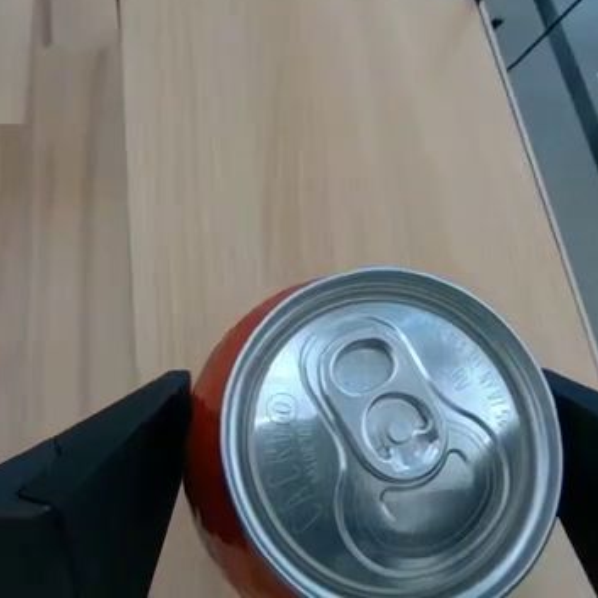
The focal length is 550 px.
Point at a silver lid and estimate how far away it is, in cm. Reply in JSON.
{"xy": [393, 439], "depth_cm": 8.6}
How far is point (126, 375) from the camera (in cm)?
24.4
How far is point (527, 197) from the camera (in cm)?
27.5
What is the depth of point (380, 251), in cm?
24.2
